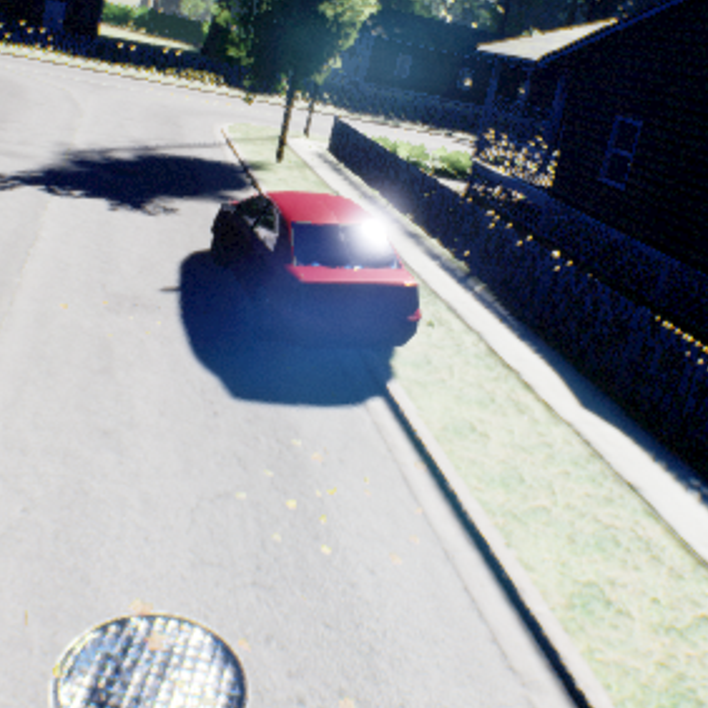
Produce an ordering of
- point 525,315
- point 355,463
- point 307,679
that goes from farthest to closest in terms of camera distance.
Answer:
1. point 525,315
2. point 355,463
3. point 307,679

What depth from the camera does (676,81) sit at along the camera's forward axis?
52.9 feet

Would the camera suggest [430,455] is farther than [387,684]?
Yes

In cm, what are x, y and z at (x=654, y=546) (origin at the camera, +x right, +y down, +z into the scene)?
(274, 166, 794)

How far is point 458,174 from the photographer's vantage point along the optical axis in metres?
27.4

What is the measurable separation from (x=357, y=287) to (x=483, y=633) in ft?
14.4

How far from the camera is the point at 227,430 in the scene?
832cm

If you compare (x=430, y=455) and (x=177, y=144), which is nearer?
(x=430, y=455)

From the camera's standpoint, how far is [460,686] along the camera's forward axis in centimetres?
599

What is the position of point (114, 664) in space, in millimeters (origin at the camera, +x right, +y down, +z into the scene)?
(-1473, 1811, 5466)

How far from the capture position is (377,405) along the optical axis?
9.62 metres

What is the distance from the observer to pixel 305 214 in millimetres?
10546

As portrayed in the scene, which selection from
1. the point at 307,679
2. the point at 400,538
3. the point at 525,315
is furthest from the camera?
the point at 525,315

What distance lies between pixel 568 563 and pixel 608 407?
387 centimetres

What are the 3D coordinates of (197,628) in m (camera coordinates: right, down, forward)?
(-1.05, 1.74, 5.88)

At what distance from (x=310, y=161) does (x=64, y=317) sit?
14909 millimetres

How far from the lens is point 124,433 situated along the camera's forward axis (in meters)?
7.84

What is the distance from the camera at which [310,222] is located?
10.4 meters

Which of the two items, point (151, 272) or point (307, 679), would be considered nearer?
point (307, 679)

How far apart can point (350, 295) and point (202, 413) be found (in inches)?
91.9

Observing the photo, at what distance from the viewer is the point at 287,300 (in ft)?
31.8

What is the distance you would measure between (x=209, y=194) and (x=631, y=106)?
32.0ft

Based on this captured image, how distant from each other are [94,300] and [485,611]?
6383 mm
